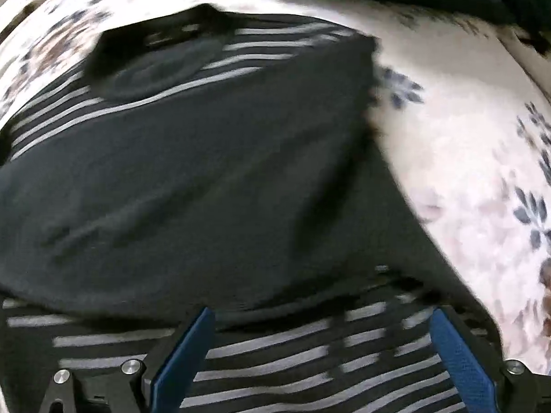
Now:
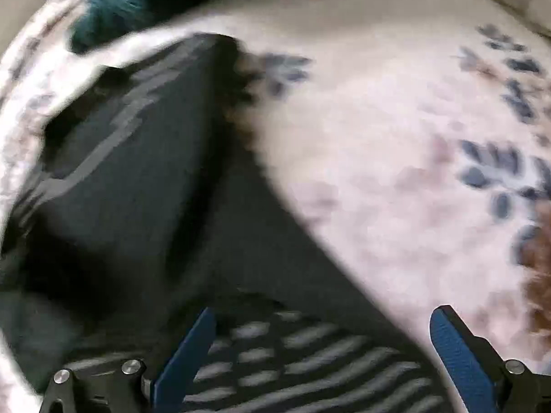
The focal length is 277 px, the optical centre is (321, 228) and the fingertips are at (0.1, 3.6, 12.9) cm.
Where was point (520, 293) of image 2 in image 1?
[541, 305]
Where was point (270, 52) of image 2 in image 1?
[390, 67]
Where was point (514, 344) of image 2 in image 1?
[536, 343]
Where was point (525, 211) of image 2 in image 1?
[547, 246]
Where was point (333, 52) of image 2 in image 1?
[437, 87]
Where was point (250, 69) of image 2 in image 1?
[375, 75]
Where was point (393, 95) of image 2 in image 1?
[477, 138]
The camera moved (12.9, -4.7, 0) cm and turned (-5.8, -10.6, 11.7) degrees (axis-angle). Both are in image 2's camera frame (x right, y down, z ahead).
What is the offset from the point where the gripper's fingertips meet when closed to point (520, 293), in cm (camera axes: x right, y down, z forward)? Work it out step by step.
In image 1: (541, 305)
Lens distortion: too large to triangulate
Estimated depth ≈ 18.8 cm
Right of the camera ≈ 17.0 cm
Down from the camera ≈ 5.6 cm
Offset = (right, down, depth) - fingertips = (17.0, 5.6, 18.8) - (0.1, 3.6, 12.9) = (16.9, 2.0, 5.9) cm
Is that point where the fingertips would close? no
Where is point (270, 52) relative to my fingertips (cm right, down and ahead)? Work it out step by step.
In image 1: (390, 67)
Lens distortion: too large to triangulate
Estimated depth ≈ 23.0 cm
Right of the camera ≈ -5.0 cm
Down from the camera ≈ -17.4 cm
Offset = (right, down, depth) - fingertips = (-5.0, -17.4, 23.0) - (0.1, 3.6, 12.9) = (-5.1, -21.0, 10.1) cm
Is that point where the fingertips would close? no
